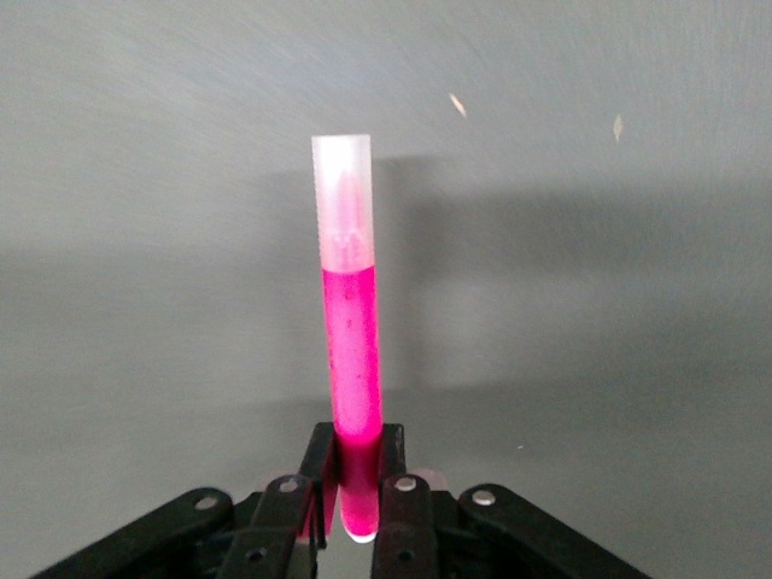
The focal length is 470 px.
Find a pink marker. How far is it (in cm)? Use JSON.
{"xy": [350, 362], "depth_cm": 13.0}
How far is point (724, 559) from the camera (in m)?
0.21
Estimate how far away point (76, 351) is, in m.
0.19
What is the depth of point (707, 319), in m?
0.18
